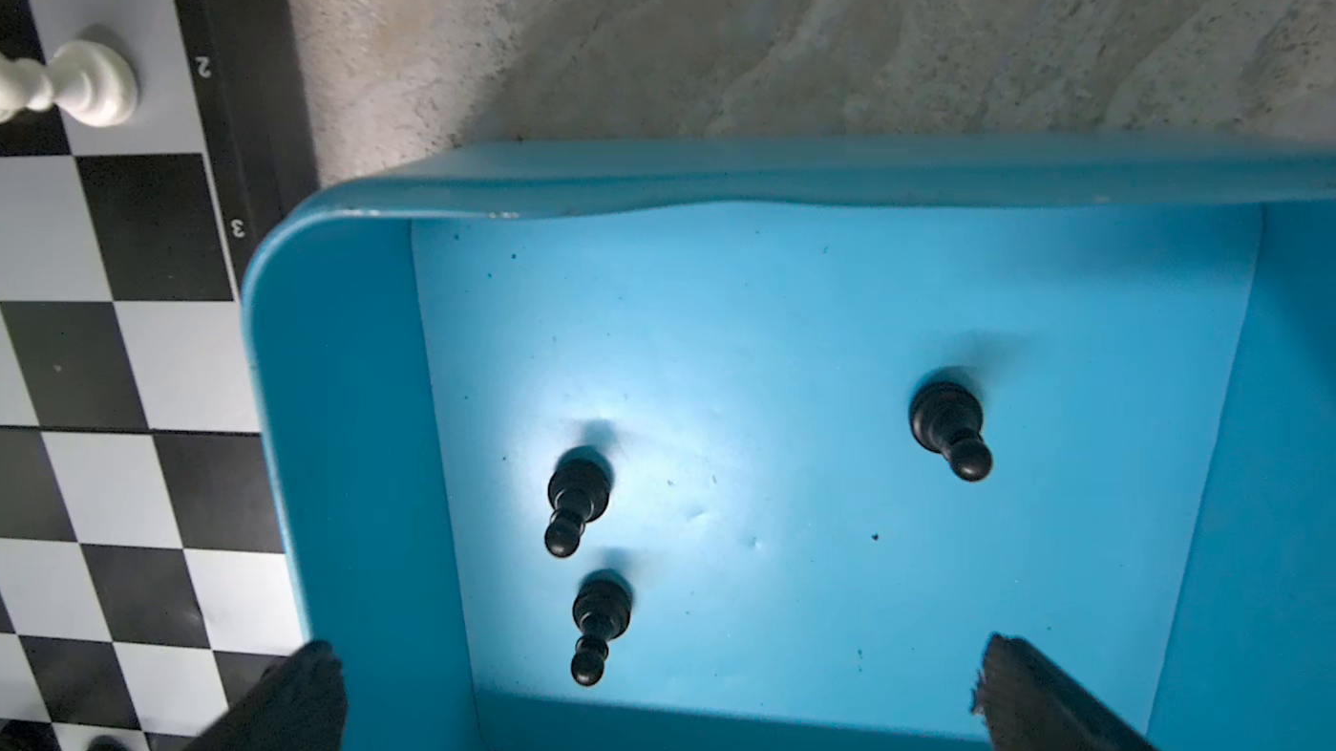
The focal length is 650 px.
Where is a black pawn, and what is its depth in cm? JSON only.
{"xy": [948, 415], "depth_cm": 14.1}
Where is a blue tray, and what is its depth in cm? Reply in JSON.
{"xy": [1240, 334], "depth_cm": 13.8}
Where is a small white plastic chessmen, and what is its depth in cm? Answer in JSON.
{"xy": [12, 80], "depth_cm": 11.6}
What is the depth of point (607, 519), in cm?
17.0
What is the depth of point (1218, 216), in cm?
13.2
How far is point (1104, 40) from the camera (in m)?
0.128
